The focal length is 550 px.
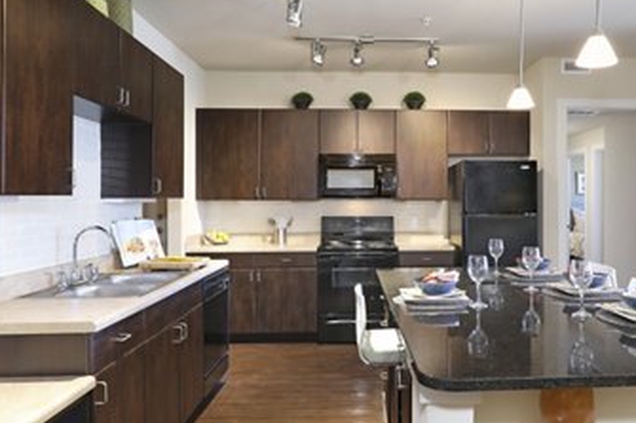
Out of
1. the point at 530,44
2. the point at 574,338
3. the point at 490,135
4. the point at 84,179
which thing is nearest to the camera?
the point at 574,338

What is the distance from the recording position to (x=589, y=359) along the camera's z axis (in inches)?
56.2

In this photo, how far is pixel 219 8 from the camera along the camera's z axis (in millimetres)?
3854

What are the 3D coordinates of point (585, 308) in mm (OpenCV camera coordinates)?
(1069, 386, 2090)

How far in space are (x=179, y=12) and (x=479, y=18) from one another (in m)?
2.11

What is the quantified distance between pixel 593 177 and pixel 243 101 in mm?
5200

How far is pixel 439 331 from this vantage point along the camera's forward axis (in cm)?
181

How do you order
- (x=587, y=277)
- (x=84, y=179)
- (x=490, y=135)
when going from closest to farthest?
(x=587, y=277) → (x=84, y=179) → (x=490, y=135)

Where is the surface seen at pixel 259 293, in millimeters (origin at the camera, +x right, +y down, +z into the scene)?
(-513, 743, 5146)

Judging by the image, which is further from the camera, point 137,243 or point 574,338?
point 137,243

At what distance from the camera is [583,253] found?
8.14m

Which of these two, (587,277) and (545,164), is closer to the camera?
(587,277)

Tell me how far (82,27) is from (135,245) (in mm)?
1555

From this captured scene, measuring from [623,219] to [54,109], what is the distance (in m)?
6.07

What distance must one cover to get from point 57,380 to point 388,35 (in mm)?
3333

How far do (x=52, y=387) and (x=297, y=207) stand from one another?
12.6 ft

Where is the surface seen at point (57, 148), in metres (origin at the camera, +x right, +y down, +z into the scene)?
(-1.04, -0.26, 2.38)

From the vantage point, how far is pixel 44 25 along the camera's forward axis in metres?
2.27

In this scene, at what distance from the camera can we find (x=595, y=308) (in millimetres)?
2076

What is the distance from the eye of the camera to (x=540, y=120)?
5.00m

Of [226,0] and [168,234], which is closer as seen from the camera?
[226,0]

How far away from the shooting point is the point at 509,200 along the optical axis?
4.79 m

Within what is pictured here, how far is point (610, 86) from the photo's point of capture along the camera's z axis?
4845mm
